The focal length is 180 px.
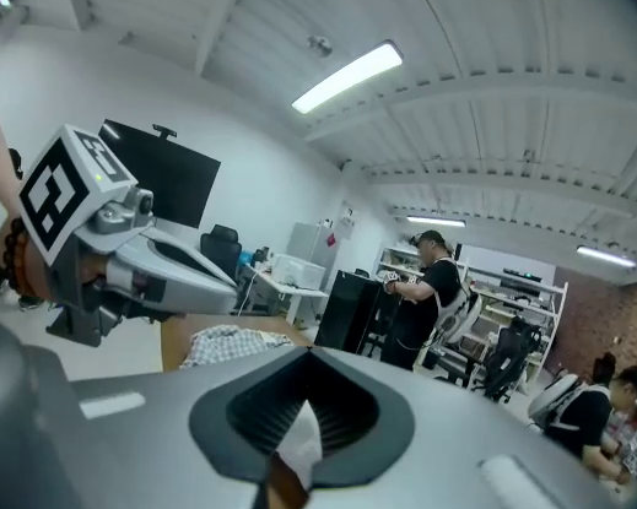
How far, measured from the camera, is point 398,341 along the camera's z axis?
136.3 centimetres

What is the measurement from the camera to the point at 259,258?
87.44 inches

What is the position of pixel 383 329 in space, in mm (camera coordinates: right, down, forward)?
(870, 1000, 2371)

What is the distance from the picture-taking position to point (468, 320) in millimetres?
1186

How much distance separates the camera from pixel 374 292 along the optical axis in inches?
80.98

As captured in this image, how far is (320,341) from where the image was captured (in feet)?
6.250

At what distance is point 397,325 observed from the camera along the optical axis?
1.448 meters

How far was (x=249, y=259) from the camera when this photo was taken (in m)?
2.265

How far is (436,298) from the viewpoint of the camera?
129.7 cm

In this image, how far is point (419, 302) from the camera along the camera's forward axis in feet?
4.476
